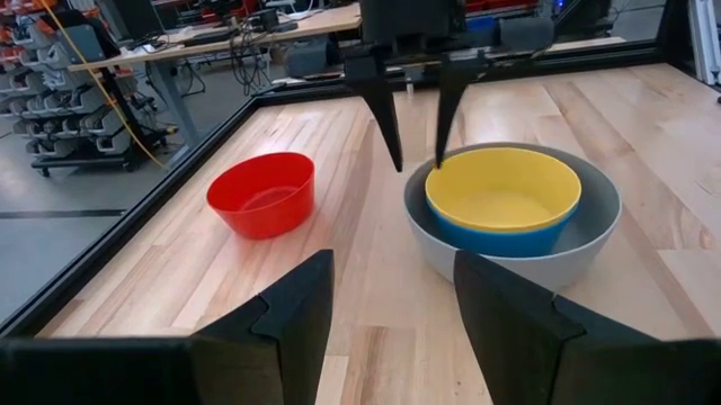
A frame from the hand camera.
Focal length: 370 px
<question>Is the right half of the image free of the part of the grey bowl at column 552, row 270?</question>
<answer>No.</answer>
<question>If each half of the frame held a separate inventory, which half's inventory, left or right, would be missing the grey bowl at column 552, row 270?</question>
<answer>Left.</answer>
